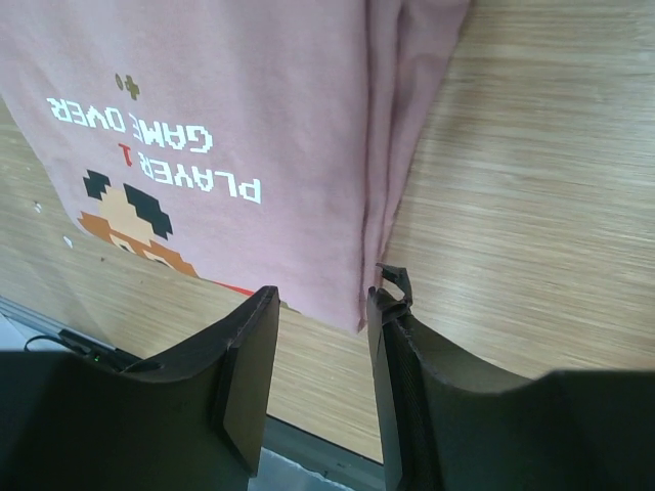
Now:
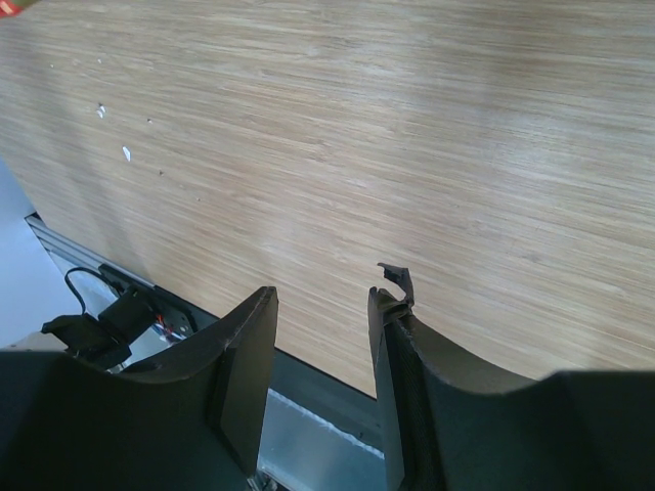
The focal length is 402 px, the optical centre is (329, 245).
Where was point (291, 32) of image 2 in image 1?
hidden
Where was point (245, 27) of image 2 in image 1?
hidden
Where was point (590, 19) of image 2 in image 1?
[420, 172]
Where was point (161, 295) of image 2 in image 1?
[122, 357]
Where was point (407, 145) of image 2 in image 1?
hidden
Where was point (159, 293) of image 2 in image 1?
[120, 355]
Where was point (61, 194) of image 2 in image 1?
[13, 271]
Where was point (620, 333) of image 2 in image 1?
hidden
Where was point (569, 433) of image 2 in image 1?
on the gripper
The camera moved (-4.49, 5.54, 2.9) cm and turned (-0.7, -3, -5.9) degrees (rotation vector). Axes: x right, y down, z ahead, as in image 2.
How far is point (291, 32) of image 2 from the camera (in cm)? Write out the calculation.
Match in image 1: hidden, so can't triangulate
Depth by eye ≈ 21.9 cm
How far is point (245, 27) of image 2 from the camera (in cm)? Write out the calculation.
Match in image 1: hidden, so can't triangulate
Depth by eye ≈ 23.3 cm
